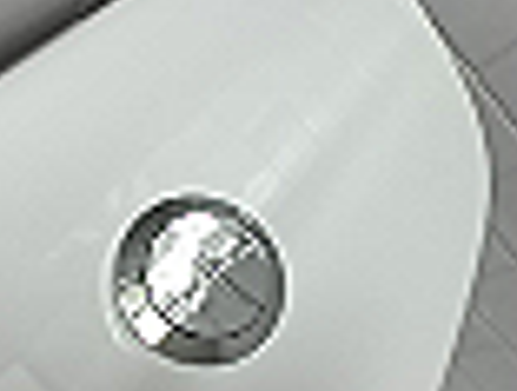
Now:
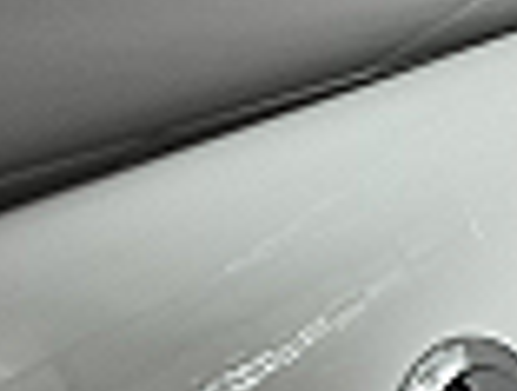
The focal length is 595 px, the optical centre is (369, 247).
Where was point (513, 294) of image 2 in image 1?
[208, 165]
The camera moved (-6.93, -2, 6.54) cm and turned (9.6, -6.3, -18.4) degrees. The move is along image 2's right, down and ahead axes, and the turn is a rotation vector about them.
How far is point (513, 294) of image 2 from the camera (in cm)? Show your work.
Same point in image 1: (208, 165)
Lens distortion: small
With the camera's turn undone = (208, 165) rotated by (-9.6, 6.3, 18.4) degrees = (294, 230)
Parallax in x = 294 - 513 = -219 px
Pixels from centre = 294 - 369 = -75 px
Depth = (focal length * move right - pixels from centre * move ahead) / parallax = (595 * (-6.93) - (-75) * 6.54) / (-219) = (-4123.35 - (-490.5)) / (-219) = -3632.85 / (-219) = 16.6 cm
